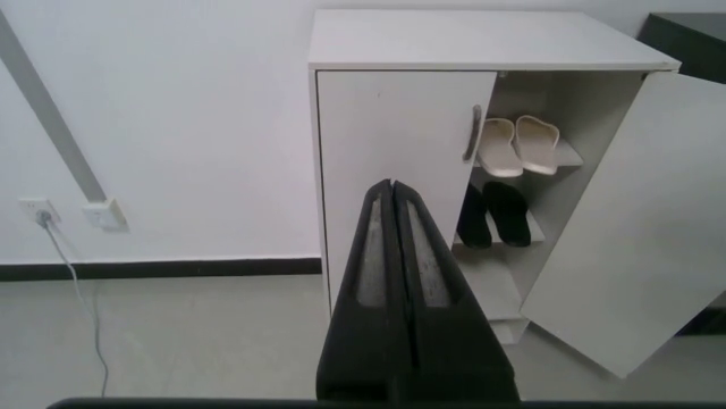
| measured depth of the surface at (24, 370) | 939 millimetres |
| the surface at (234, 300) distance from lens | 1088 millimetres |
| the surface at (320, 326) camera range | 1045 millimetres |
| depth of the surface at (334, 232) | 667 millimetres |
